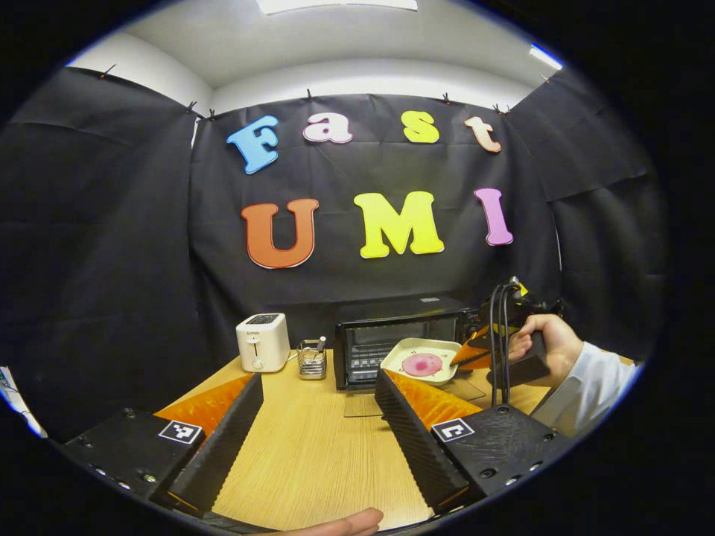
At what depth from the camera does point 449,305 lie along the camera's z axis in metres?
0.518

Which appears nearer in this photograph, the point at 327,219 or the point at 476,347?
the point at 476,347

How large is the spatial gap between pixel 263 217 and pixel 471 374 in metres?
0.891

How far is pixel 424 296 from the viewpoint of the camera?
834 mm

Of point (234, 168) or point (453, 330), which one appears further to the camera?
point (234, 168)

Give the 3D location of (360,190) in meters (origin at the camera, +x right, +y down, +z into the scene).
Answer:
(0.021, -0.344, 0.896)

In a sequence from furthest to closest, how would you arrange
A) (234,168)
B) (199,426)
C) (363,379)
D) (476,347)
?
1. (234,168)
2. (363,379)
3. (476,347)
4. (199,426)

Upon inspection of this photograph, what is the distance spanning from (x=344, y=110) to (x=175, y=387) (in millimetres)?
1512

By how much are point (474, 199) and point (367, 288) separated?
2.004ft

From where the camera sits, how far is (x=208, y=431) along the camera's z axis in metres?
0.059

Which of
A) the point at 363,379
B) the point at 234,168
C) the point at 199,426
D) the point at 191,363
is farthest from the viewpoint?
the point at 234,168

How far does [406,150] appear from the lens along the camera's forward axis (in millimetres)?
929

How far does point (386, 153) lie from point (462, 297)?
734mm

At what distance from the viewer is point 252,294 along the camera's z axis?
31.88 inches

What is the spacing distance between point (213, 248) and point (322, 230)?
428 millimetres

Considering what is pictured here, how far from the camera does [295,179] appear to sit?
2.863 ft

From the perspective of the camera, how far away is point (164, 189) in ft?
1.993

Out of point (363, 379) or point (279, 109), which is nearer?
point (363, 379)

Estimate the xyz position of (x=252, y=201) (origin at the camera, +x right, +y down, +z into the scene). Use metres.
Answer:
(-0.405, -0.305, 0.842)

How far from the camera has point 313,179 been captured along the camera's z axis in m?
0.882

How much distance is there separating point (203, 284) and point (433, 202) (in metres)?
0.987

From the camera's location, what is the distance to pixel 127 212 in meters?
0.467

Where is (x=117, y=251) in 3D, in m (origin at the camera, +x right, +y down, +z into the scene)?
(-0.707, -0.063, 0.435)
